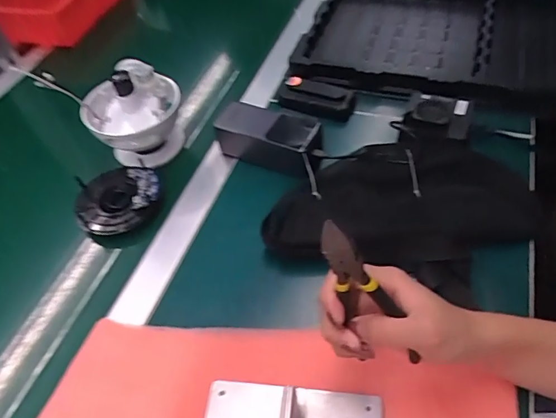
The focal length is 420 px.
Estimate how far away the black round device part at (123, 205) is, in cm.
52.1
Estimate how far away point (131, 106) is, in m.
0.499
